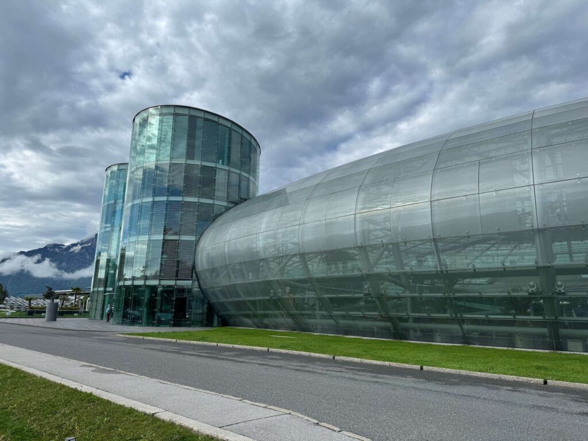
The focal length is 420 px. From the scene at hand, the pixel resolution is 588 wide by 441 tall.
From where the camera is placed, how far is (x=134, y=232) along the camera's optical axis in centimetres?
3516

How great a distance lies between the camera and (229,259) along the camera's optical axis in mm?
28516

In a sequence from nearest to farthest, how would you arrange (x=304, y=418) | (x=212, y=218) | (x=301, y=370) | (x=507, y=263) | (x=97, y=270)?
(x=304, y=418), (x=301, y=370), (x=507, y=263), (x=212, y=218), (x=97, y=270)

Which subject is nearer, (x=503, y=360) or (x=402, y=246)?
(x=503, y=360)

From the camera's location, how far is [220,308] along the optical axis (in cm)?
3222

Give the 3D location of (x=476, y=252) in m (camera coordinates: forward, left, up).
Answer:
(16.22, -7.11, -1.24)

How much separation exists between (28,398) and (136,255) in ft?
92.2

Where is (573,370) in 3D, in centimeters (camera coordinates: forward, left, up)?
(1113, -749, -402)

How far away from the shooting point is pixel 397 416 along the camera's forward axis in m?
6.89

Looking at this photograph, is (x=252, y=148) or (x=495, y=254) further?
(x=252, y=148)

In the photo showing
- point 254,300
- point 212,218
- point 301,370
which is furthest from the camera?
point 212,218

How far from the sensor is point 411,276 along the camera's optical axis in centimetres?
1800

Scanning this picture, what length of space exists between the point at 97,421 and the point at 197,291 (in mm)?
28090

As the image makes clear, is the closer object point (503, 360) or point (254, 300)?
point (503, 360)

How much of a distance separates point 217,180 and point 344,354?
80.3 feet

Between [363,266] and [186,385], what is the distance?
11.9 metres

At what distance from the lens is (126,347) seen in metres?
17.7

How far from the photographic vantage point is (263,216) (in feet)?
87.7

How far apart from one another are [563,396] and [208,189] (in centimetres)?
3057

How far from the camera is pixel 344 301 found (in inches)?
830

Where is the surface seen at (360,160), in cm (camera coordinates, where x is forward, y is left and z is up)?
(2439, -392, 352)

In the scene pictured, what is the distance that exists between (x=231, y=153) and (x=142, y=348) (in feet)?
75.6

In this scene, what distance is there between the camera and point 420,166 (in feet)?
62.7
